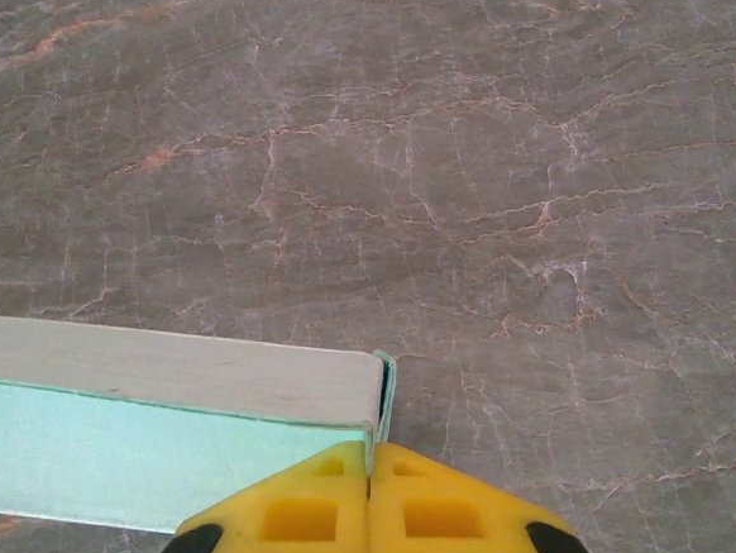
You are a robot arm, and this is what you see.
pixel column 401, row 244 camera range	22.9 centimetres
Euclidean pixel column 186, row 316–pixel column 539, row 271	16.2 centimetres
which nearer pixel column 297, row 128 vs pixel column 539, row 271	pixel column 539, row 271
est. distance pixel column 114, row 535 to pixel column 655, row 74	32.7 centimetres
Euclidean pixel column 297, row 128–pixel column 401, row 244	8.4 centimetres
